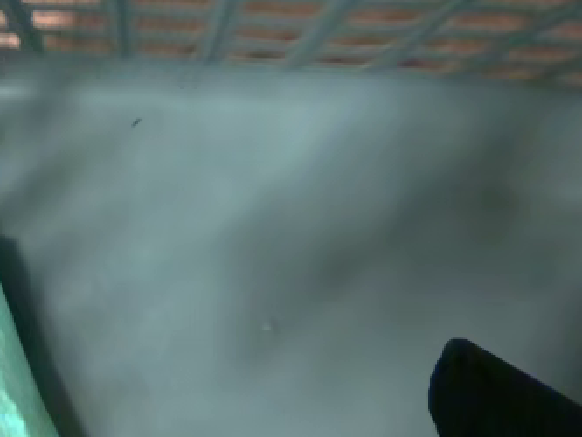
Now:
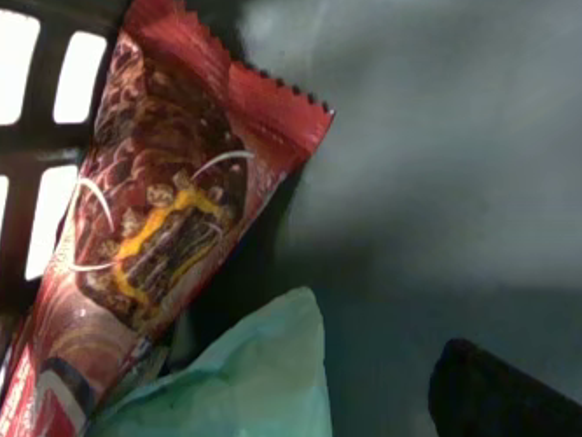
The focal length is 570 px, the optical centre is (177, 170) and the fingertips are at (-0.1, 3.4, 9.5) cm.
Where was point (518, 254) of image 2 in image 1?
[87, 205]
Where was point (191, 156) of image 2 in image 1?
out of view
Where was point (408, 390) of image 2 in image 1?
[48, 289]
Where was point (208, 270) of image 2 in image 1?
out of view
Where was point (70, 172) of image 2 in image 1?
out of view
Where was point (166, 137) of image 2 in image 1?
out of view
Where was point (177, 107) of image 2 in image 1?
out of view
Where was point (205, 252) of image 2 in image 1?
out of view
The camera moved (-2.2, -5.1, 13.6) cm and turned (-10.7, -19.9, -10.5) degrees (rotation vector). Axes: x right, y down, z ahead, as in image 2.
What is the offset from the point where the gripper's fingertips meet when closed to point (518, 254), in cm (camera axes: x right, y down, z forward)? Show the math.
In image 1: (87, 205)
Lens distortion: small
Corrected for the turn = (87, 205) rotated by (10.7, 19.9, 10.5) degrees = (292, 99)
Shift in x = 292 - 518 = -226 px
Pixels from centre = 292 - 177 = 115 px
Depth = (focal length · move right - pixels from centre · move ahead) / shift = (570 · (-2.2) - 115 · 13.6) / (-226) = (-1254 - 1564) / (-226) = -2818 / (-226) = 12.5 cm
Right of the camera = (x - centre x) · depth / focal length = (518 - 177) · 12.5 / 570 = 7.5 cm
Down from the camera = (y - centre y) · depth / focal length = (254 - 170) · 12.5 / 570 = 1.8 cm
From the fingertips = (right, down, depth) - fingertips = (7.5, 1.8, 12.5) - (-0.1, 3.4, 9.5) = (7.6, -1.6, 3.0) cm
If I closed now, would that point be between the fingertips? no
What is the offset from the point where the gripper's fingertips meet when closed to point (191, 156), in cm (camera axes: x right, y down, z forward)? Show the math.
In image 1: out of view, so can't triangulate
Depth ≈ 13.1 cm
Right of the camera = (x - centre x) · depth / focal length = (191 - 177) · 13.1 / 570 = 0.3 cm
Down from the camera = (y - centre y) · depth / focal length = (156 - 170) · 13.1 / 570 = -0.3 cm
From the fingertips = (right, down, depth) - fingertips = (0.3, -0.3, 13.1) - (-0.1, 3.4, 9.5) = (0.4, -3.7, 3.6) cm
If I closed now, would that point be between the fingertips? no
